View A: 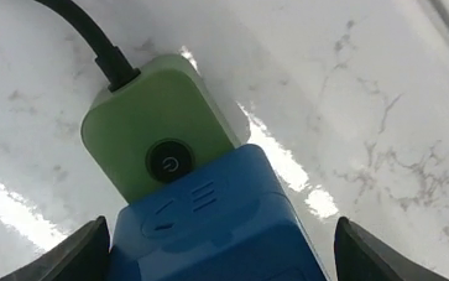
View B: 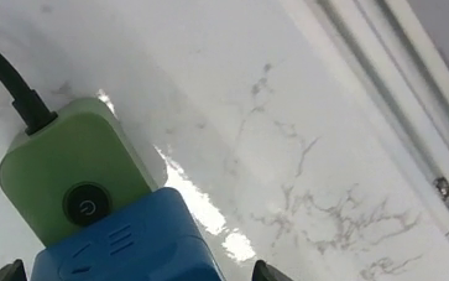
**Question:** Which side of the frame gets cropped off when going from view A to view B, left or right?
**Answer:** left

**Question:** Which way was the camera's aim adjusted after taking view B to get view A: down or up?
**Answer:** down

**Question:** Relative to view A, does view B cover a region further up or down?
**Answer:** up

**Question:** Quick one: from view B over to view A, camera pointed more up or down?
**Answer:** down

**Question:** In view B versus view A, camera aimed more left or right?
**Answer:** right

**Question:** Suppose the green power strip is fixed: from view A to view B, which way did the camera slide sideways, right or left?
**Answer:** right

